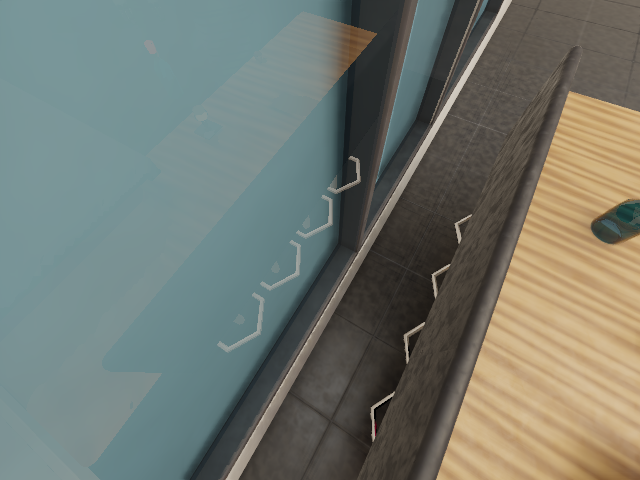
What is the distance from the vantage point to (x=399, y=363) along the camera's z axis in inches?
58.19

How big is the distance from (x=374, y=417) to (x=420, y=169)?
5.129ft

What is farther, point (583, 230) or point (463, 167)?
point (463, 167)

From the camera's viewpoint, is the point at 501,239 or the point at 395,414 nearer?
the point at 501,239

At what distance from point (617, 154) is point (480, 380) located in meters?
1.051

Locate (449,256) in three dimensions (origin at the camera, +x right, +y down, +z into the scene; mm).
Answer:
(784, 100, 1724)

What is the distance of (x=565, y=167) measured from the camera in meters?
1.077

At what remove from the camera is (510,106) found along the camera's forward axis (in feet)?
7.384

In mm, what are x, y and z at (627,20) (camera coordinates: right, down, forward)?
(2900, -2070, 2685)

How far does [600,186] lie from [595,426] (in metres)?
0.803

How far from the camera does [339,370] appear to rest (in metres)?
1.473

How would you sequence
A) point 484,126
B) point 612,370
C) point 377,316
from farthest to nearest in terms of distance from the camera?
point 484,126, point 377,316, point 612,370

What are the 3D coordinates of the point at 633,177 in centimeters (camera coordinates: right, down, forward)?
(115.3, -23.0, 104.7)

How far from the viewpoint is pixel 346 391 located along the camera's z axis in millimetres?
1431

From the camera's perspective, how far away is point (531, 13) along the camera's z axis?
9.142 ft

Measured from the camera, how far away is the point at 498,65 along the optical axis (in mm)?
2468

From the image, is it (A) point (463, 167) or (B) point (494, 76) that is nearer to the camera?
(A) point (463, 167)

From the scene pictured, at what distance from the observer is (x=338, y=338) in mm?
1541

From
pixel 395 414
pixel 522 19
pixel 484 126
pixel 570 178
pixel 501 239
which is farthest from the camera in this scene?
pixel 522 19

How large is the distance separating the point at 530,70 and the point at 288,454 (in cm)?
330.9

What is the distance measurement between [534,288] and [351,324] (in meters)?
0.903

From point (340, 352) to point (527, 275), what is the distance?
95.2cm

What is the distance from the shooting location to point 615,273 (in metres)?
0.895
